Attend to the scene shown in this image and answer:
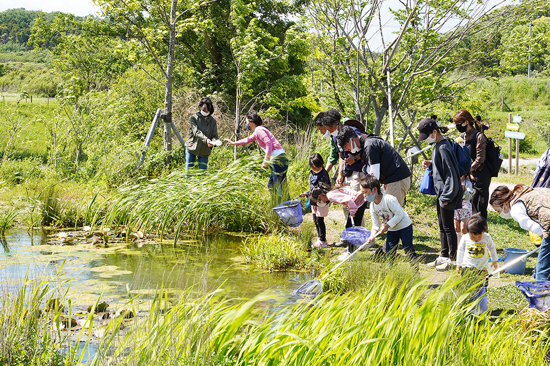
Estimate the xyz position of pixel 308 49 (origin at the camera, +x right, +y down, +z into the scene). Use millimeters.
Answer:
(839, -3304, 12321)

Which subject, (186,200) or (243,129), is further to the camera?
(243,129)

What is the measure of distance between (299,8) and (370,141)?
35.1ft

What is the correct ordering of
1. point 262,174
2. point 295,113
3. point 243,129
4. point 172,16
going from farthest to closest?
1. point 295,113
2. point 243,129
3. point 172,16
4. point 262,174

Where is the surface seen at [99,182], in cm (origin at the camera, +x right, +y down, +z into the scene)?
(-300, 0, 851)

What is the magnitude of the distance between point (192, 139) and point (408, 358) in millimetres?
6731

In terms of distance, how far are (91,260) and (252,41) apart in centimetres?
654

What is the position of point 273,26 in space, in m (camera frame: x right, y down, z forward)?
(-0.07, -6.79, 21.61)

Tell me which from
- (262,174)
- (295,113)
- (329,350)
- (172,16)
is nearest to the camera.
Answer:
(329,350)

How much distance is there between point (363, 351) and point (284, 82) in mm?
14279

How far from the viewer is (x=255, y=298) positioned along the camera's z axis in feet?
9.70

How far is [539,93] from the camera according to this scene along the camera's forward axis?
36.6 m

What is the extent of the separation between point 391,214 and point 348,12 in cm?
472

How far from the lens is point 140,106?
1875 centimetres

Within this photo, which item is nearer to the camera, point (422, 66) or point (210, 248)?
point (210, 248)

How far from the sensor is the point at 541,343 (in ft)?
10.5

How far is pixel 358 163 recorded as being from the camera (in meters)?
6.42

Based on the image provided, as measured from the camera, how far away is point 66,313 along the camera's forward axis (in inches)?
169

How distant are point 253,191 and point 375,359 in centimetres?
533

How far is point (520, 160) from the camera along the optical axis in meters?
19.5

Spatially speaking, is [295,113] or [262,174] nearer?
[262,174]

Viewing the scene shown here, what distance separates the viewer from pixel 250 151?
10.2 m

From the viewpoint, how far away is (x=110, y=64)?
3071 cm
